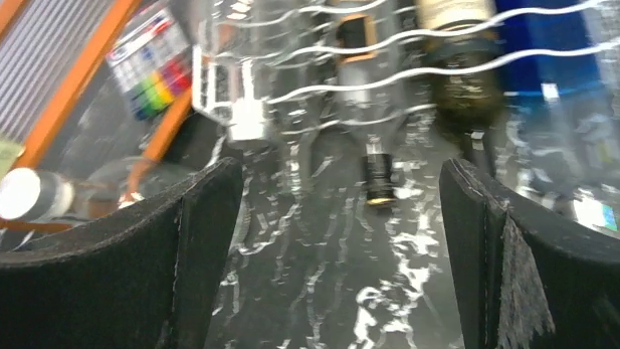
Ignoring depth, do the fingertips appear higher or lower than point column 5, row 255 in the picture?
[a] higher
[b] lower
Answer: a
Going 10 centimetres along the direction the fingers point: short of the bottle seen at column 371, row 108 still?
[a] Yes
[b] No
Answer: a
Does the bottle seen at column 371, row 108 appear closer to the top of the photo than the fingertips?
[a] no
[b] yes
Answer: b
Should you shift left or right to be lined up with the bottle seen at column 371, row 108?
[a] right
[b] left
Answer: a
